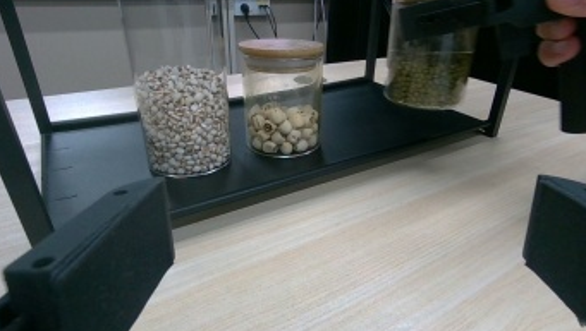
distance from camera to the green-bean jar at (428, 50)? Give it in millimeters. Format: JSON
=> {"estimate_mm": 269}
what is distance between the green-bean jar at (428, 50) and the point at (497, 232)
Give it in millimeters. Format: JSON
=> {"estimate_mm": 138}
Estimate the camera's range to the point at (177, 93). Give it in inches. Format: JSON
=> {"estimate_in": 10.2}
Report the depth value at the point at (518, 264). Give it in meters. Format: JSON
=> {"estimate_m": 0.210}
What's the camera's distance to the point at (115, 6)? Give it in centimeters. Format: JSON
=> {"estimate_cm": 154.6}
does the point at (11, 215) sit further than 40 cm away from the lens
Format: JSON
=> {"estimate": false}
